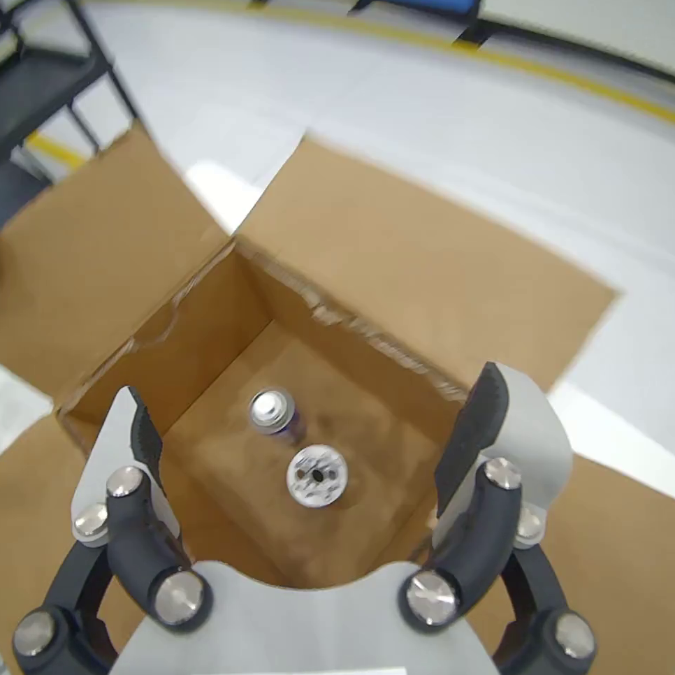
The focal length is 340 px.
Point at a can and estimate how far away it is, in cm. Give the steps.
Location: (273, 413)
Endpoints: (255, 426), (296, 409)
Size in the image = √((296 - 255)² + (426 - 409)²) = 44 px
Physical size ≈ 4.0 cm
Distance = focal length · physical size / size in the image = 340 · 4.0 / 44 = 30.9 cm
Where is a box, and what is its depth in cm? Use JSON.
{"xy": [357, 292], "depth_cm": 27.8}
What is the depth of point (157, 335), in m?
0.329
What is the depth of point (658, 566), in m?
0.157
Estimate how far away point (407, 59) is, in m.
1.647
